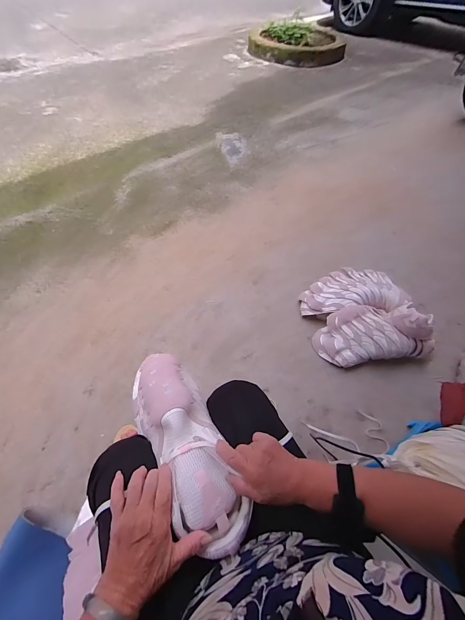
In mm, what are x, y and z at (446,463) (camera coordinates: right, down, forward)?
(412, 294, 538)

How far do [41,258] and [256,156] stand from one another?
1.501 metres

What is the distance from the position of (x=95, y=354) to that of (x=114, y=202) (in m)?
0.955

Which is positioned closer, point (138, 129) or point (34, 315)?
point (34, 315)

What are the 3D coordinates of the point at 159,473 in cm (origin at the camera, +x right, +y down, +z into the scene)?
(-10.2, 22.9, 39.2)

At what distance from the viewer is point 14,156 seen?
6.130 feet

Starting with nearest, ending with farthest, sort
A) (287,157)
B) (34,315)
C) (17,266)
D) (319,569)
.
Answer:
(319,569), (34,315), (17,266), (287,157)

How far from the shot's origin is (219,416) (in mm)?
504

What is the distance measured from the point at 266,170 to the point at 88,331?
57.21 inches

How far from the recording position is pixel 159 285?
1.225 m

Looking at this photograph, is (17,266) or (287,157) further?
(287,157)

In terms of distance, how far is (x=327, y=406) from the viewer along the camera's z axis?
936 mm

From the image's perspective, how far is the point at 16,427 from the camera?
2.826ft

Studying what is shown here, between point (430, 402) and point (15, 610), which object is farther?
point (430, 402)

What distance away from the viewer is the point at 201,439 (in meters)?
0.431

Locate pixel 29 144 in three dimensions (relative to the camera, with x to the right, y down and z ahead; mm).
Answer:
(-1431, -1164, 1966)

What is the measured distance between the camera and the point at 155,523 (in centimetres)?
34.8

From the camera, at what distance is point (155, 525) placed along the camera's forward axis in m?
0.346

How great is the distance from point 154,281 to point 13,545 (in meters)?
0.907

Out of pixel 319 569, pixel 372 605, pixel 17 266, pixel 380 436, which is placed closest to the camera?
pixel 372 605

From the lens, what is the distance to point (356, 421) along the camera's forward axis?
0.916 meters

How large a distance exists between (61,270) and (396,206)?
1.561 metres

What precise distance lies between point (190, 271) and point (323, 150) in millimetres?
1537
